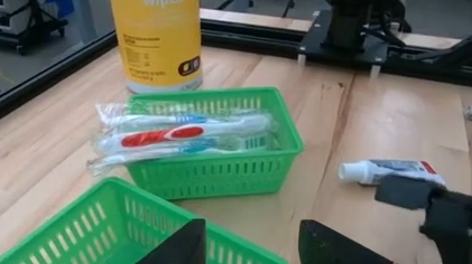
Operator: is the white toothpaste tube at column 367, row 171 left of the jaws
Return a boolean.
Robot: false
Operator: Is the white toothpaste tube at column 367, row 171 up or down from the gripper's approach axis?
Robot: down
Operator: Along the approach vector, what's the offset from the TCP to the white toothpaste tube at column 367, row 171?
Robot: roughly 0.219 m
